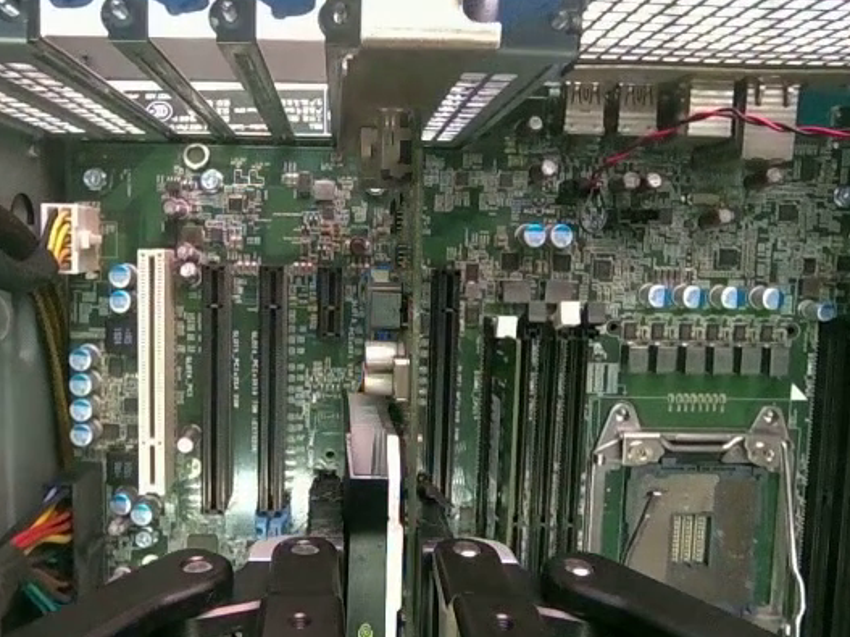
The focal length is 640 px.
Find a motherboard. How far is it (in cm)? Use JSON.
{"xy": [583, 339], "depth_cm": 21.9}
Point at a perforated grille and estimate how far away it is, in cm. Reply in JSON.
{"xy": [662, 13], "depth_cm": 14.9}
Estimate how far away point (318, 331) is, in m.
0.228
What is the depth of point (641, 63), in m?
0.188
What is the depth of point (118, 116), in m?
0.187
